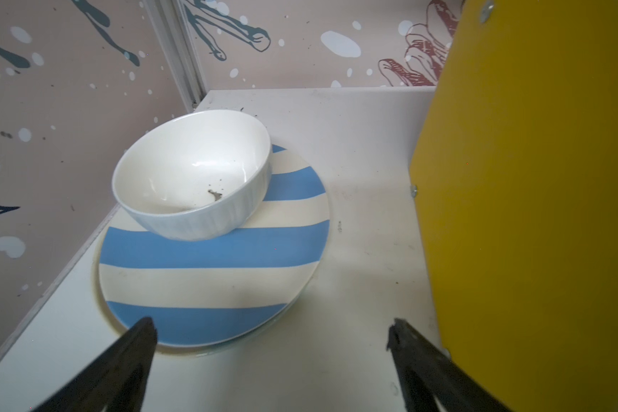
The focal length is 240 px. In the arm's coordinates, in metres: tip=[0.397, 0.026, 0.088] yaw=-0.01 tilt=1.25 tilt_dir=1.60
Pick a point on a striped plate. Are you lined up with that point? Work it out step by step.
Striped plate: at (213, 287)
Where the gripper would land if lowered vertically: (289, 373)
Offset right in the image ≈ -0.054 m
Offset up in the image ≈ 0.049 m
Image right, in the arm's axes = (cos(yaw), sin(yaw)) = (cos(-0.01), sin(-0.01)) = (1.000, -0.010)
Image up, in the arm's axes = (-sin(yaw), cos(yaw)) = (0.010, 1.000)
Move = offset right × image right + offset up × image up = -0.054 × (1.000, -0.010) + 0.049 × (0.010, 1.000) = (-0.054, 0.050) m
New position = tip + move = (0.397, 0.026) + (-0.054, 0.050) = (0.343, 0.076) m
Length of the move = √((-0.054)² + 0.050²) = 0.074 m
Lined up (within 0.02 m)? 0.074 ≥ 0.02, so no
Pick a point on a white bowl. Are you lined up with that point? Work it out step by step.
White bowl: at (201, 159)
Where the gripper would land if lowered vertically: (289, 373)
Offset right in the image ≈ -0.076 m
Offset up in the image ≈ 0.156 m
Image right, in the arm's axes = (cos(yaw), sin(yaw)) = (cos(-0.01), sin(-0.01)) = (1.000, -0.010)
Image up, in the arm's axes = (-sin(yaw), cos(yaw)) = (0.010, 1.000)
Move = offset right × image right + offset up × image up = -0.076 × (1.000, -0.010) + 0.156 × (0.010, 1.000) = (-0.074, 0.157) m
New position = tip + move = (0.397, 0.026) + (-0.074, 0.157) = (0.323, 0.183) m
Length of the move = √((-0.074)² + 0.157²) = 0.174 m
Lined up (within 0.02 m)? 0.174 ≥ 0.02, so no
